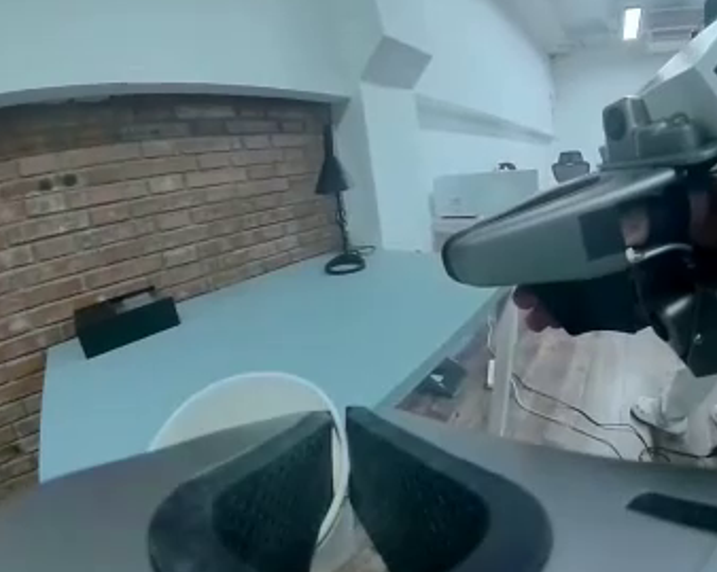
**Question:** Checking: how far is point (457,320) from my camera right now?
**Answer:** 65.0 cm

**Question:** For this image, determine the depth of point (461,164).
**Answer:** 229.1 cm

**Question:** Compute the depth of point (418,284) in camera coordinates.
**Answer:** 88.1 cm

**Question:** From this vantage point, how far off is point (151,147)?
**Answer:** 79.7 cm

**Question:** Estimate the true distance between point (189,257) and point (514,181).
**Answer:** 153.3 cm

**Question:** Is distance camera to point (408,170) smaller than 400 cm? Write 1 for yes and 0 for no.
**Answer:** 1

